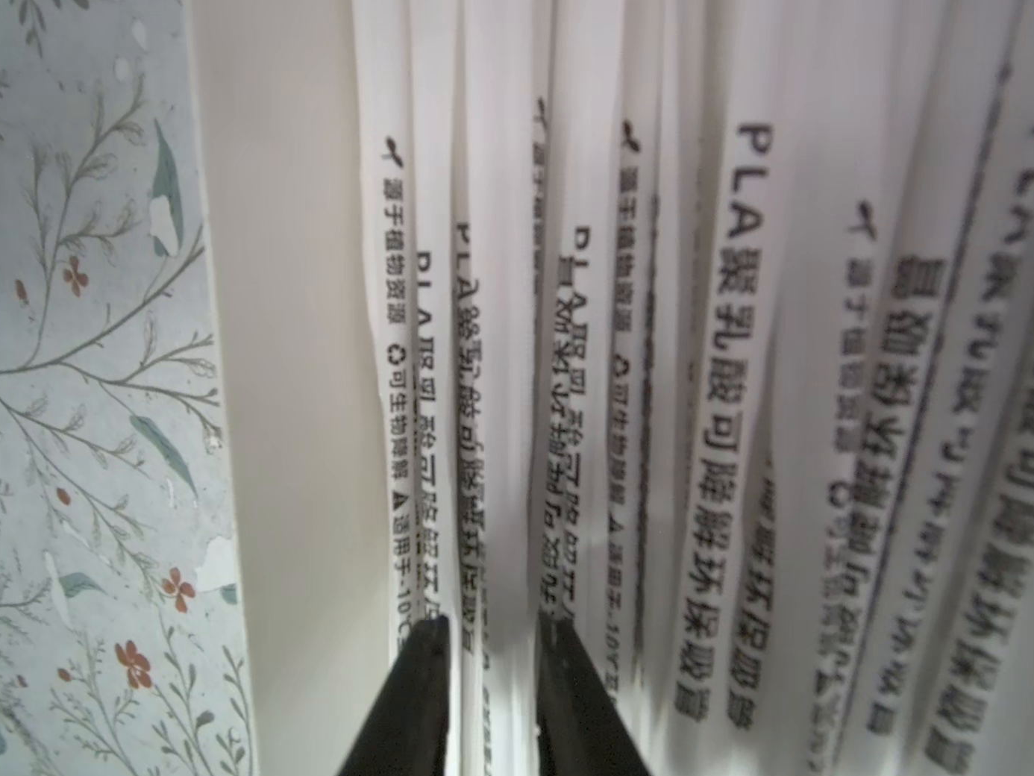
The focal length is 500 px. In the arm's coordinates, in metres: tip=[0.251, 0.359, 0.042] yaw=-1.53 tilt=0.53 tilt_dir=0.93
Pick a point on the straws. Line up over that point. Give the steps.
Straws: at (732, 315)
Going straight down, the gripper lands at: (519, 610)
Gap right in the picture ~ 0.037 m
Gap up in the picture ~ 0.060 m
Picture right, in the arm's axes = (cos(yaw), sin(yaw)) = (cos(-1.53), sin(-1.53)) = (0.041, -0.999)
Picture up, in the arm's axes = (-sin(yaw), cos(yaw)) = (0.999, 0.041)
Move = gap right * picture right + gap up * picture up = 0.037 * (0.041, -0.999) + 0.060 * (0.999, 0.041) = (0.061, -0.035) m
Target = tip + move = (0.251, 0.359) + (0.061, -0.035) = (0.312, 0.324) m
Distance to move = sqrt(0.061**2 + (-0.035)**2) = 0.070 m
Lined up before moving (within 0.02 m)? 0.070 >= 0.02, so no
